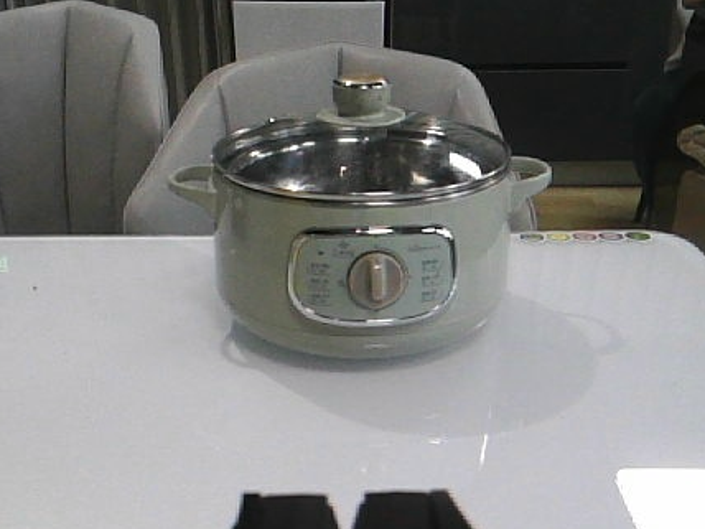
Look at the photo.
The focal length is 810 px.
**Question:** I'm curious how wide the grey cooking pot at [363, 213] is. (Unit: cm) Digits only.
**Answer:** 25.1

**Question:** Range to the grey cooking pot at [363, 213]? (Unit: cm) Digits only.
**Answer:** 55.5

